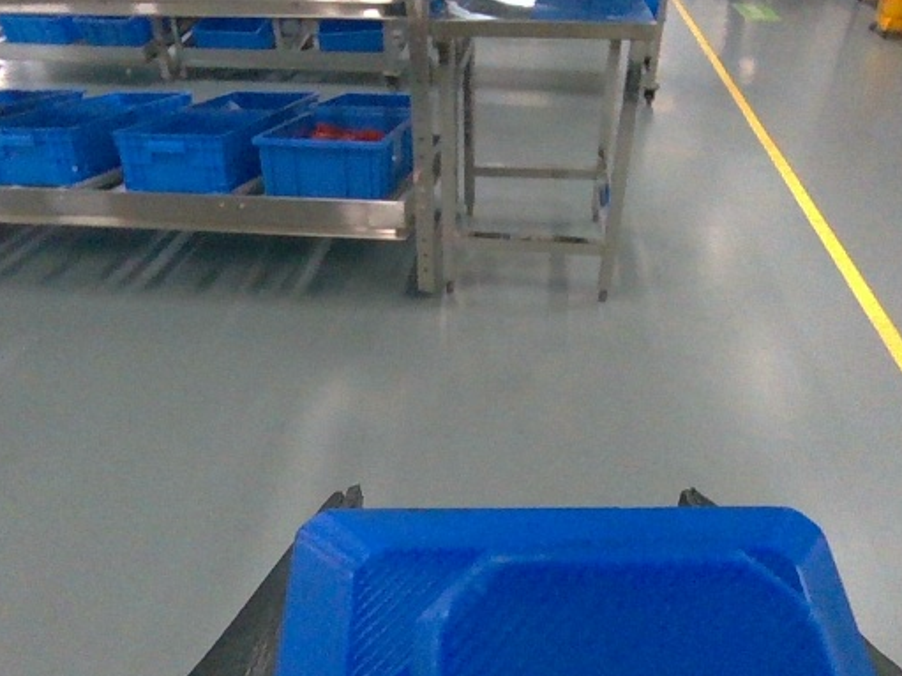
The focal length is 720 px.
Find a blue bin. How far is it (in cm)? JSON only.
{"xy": [302, 165], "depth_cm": 187.0}
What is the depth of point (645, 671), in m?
0.06
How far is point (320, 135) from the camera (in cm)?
220.0
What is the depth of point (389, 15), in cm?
161.6
